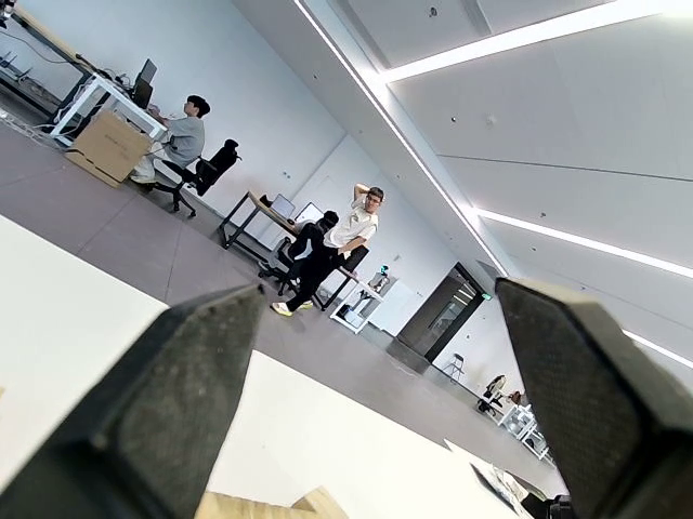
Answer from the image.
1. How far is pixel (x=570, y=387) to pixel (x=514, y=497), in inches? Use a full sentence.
The real-world distance between pixel (x=570, y=387) and pixel (x=514, y=497) is approximately 41.5 in.
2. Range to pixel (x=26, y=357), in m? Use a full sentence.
The z-distance from the camera to pixel (x=26, y=357) is 0.273 m.
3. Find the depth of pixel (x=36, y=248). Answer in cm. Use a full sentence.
Relative to the camera, pixel (x=36, y=248) sits at a depth of 38.5 cm.
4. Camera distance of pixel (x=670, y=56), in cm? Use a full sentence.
Pixel (x=670, y=56) has a depth from the camera of 175.4 cm.
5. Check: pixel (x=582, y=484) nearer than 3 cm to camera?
no
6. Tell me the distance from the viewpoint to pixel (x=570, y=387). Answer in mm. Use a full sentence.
The distance between the lens and pixel (x=570, y=387) is 62 mm.
